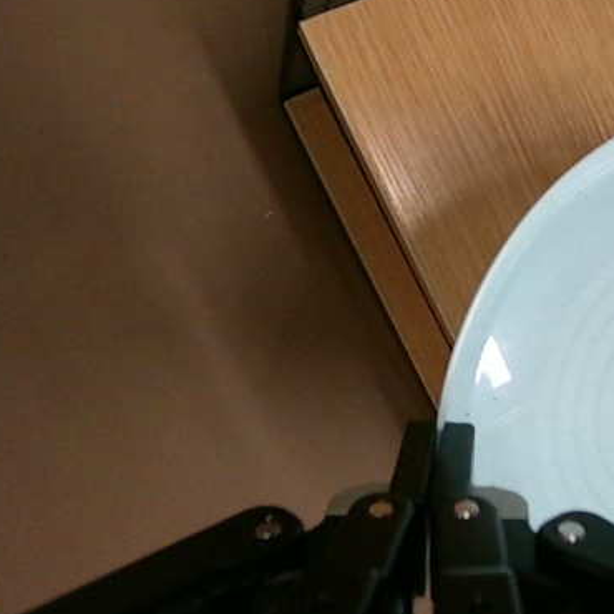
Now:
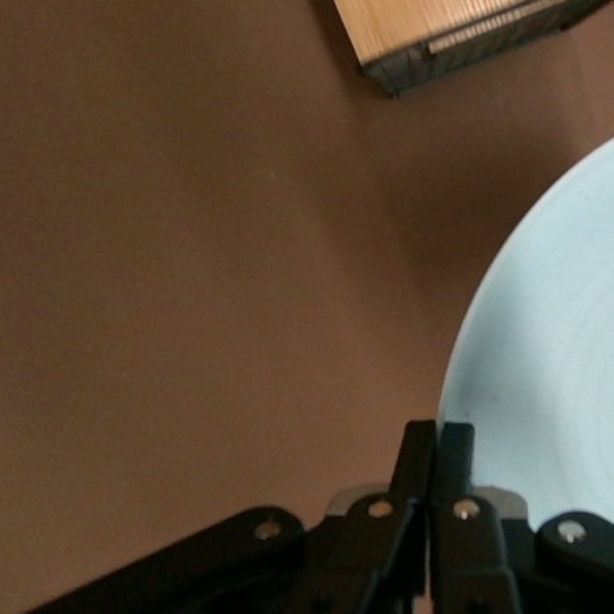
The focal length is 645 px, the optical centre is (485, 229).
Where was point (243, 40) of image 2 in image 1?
[314, 488]
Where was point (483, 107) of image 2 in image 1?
hidden
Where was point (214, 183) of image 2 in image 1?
out of view
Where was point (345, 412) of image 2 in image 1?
out of view
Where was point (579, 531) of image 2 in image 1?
on the gripper
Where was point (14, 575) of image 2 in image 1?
out of view
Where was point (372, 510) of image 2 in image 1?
on the gripper
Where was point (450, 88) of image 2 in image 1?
hidden
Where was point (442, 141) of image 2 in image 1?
hidden
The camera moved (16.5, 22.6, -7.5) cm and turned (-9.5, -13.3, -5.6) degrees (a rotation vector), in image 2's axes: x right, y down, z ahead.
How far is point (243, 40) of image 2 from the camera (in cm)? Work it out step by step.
Match in image 1: (314, 488)
Lens distortion: small
With the camera's turn undone = (314, 488) rotated by (9.5, 13.3, 5.6) degrees = (455, 354)
Disparity in y = 354 - 40 = 314 px
Pixels from centre = 354 - 229 = 125 px
Depth = (focal length × move down - pixels from centre × move ahead) / disparity = (645 × 22.6 - 125 × (-7.5)) / 314 = (14577 - (-937.5)) / 314 = 15514.5 / 314 = 49.4 cm
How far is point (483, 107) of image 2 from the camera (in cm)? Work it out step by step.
Match in image 1: hidden, so can't triangulate
Depth ≈ 51.3 cm
